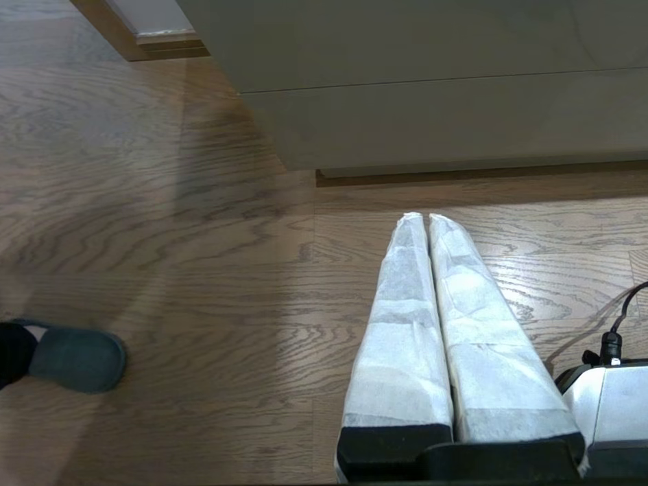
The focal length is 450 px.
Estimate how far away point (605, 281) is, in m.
0.863
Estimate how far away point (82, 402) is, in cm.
86.6
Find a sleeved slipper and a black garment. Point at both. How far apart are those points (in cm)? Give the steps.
Sleeved slipper: at (79, 359), depth: about 85.2 cm
Black garment: at (5, 349), depth: about 79.9 cm
Offset in the image plane: about 10.0 cm
Depth offset = 85.2 - 79.9 = 5.3 cm
Distance = sqrt(offset in the image plane^2 + depth offset^2) = sqrt(10.0^2 + 5.3^2) = 11.3 cm
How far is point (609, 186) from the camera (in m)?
0.910
